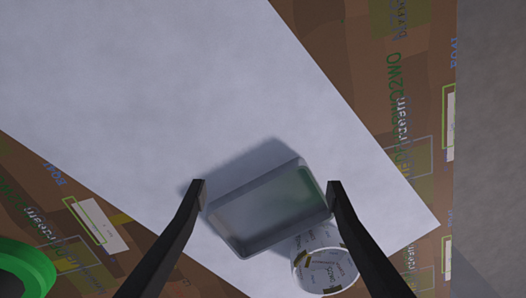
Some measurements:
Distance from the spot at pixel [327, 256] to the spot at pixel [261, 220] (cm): 9.5 cm
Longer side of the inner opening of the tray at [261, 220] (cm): 10.7 cm
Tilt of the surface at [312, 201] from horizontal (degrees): 0 degrees
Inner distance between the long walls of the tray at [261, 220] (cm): 6.8 cm
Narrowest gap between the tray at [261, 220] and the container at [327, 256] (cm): 0.9 cm
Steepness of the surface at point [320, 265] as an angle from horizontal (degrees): 0 degrees
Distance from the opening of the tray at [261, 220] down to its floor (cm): 1.4 cm
